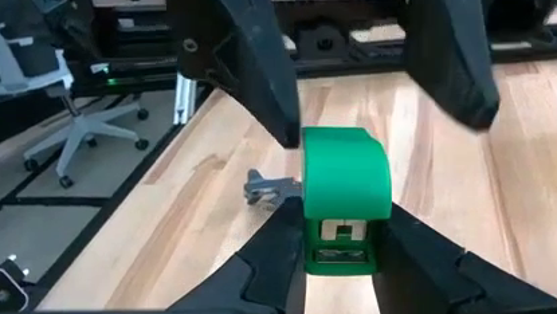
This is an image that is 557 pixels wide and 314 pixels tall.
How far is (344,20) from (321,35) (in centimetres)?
1.1

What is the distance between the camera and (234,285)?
66mm

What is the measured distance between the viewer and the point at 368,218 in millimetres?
91

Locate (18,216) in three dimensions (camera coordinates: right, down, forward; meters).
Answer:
(-1.213, 0.278, 2.108)

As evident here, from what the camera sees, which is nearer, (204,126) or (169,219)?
(169,219)

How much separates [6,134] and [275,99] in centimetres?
319.2

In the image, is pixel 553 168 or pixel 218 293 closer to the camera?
pixel 218 293

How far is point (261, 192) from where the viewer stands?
408 millimetres

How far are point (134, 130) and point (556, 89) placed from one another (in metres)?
2.408

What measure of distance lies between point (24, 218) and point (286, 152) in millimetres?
2004

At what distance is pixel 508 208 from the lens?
34.3 cm

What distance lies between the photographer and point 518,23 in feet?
0.591

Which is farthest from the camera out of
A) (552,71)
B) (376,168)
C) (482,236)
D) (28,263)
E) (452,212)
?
(28,263)

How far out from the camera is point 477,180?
37.9 cm

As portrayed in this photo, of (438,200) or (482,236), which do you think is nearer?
(482,236)

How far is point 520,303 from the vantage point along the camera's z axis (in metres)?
0.059

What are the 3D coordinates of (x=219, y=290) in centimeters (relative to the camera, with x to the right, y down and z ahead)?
(-0.9, 1.9, 6.5)

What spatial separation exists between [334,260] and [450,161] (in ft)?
1.147

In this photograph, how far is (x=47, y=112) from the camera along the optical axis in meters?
2.996

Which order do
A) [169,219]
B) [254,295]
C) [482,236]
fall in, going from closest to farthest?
[254,295] → [482,236] → [169,219]

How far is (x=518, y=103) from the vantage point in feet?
1.511

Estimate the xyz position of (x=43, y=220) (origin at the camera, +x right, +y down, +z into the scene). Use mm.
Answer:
(-1058, 287, 2035)

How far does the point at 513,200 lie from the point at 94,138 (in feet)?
8.449
